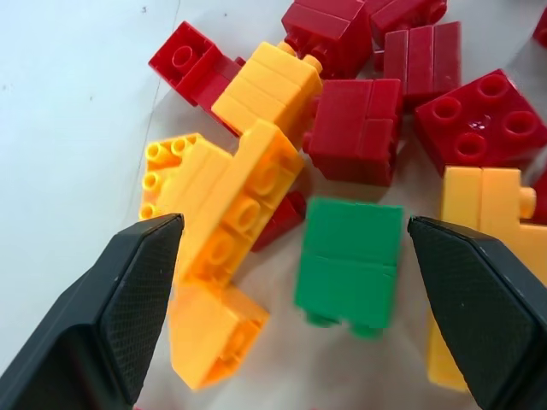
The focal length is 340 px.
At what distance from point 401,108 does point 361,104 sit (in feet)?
0.06

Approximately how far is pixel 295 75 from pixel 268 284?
0.273ft

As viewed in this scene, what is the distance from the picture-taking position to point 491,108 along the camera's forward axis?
0.352 feet

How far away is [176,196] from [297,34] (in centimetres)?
8.6

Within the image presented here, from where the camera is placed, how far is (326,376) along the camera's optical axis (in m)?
0.12

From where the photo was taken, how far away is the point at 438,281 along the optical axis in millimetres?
83

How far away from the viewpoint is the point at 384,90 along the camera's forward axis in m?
0.12

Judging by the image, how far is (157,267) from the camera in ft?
0.26

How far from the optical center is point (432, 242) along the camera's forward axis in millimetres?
88

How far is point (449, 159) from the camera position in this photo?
109 millimetres

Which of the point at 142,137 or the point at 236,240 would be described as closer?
the point at 236,240

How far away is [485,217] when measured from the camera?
0.09 m

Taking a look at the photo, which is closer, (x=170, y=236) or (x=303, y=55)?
(x=170, y=236)

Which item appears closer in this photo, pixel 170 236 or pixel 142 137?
pixel 170 236

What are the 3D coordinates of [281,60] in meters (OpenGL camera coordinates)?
(0.003, 0.059, -0.136)

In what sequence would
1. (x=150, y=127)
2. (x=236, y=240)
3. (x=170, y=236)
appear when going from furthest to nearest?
(x=150, y=127), (x=236, y=240), (x=170, y=236)

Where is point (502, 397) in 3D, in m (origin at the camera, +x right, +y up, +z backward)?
(0.043, -0.036, -0.063)

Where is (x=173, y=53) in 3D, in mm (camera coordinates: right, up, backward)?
(-50, 77, -168)

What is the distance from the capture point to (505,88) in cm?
10.6

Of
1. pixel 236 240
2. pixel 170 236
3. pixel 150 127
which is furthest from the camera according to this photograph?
pixel 150 127

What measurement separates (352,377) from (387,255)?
0.147 feet

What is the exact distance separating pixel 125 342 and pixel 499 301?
7.1cm
